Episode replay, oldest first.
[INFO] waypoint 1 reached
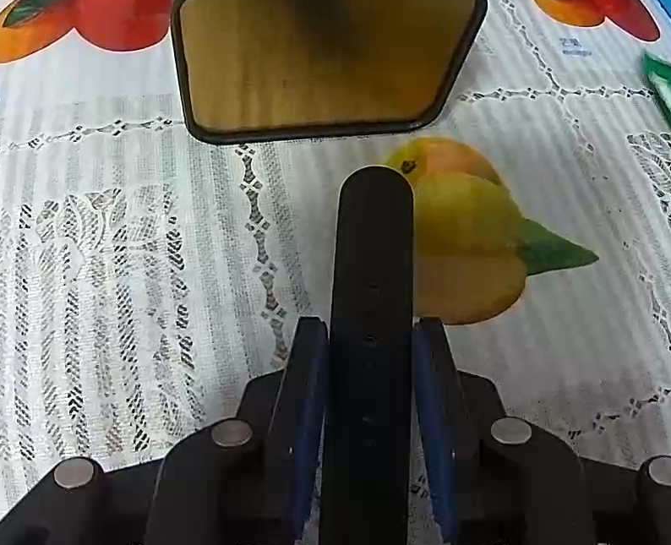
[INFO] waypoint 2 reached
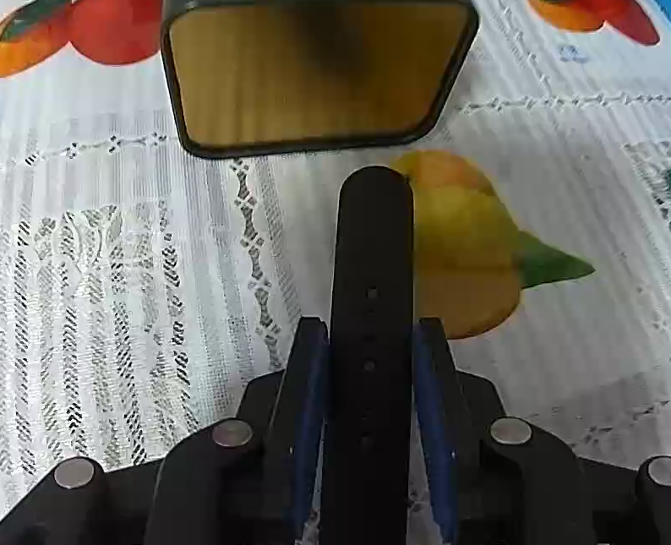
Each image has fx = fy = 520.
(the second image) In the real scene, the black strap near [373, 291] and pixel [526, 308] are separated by 5.1 cm, point to point.
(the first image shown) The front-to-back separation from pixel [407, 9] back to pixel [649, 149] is 6.5 cm.
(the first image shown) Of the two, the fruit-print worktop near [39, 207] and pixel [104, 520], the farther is the fruit-print worktop near [39, 207].
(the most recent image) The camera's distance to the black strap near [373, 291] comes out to 13.2 cm.
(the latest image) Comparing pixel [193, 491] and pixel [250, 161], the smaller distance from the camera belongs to pixel [193, 491].
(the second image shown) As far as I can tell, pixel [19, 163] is 14.7 cm from the camera.
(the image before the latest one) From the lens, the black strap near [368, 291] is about 13.1 cm away.
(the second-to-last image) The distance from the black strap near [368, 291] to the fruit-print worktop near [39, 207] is 10.1 cm.
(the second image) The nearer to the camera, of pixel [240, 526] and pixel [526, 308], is pixel [240, 526].
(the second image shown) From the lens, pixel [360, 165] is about 16.3 cm away.
